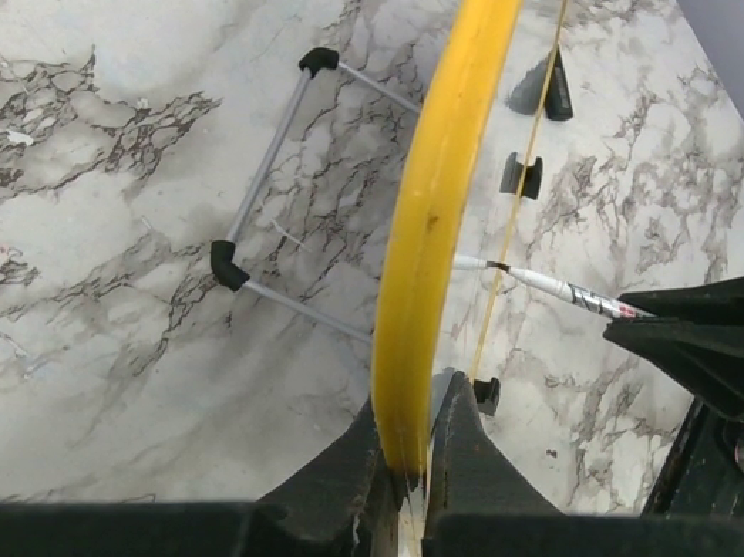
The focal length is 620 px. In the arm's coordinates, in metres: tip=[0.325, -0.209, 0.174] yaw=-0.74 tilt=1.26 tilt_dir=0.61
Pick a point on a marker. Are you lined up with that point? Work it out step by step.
Marker: pixel (596, 303)
Going straight down, the gripper lands at: (221, 452)
Gap right in the image ≈ 0.158 m
Gap up in the image ≈ 0.078 m
Image right, in the arm's axes = (cos(yaw), sin(yaw)) = (cos(-0.74), sin(-0.74)) = (0.738, -0.674)
Image up, in the arm's axes = (-sin(yaw), cos(yaw)) = (0.674, 0.738)
Move = gap right · image right + gap up · image up = 0.158 · (0.738, -0.674) + 0.078 · (0.674, 0.738) = (0.169, -0.049) m
Goal = tip + move = (0.325, -0.209) + (0.169, -0.049) = (0.494, -0.258) m
Distance to move = √(0.169² + (-0.049)²) = 0.176 m
Lined up (within 0.02 m)? 0.176 ≥ 0.02, so no
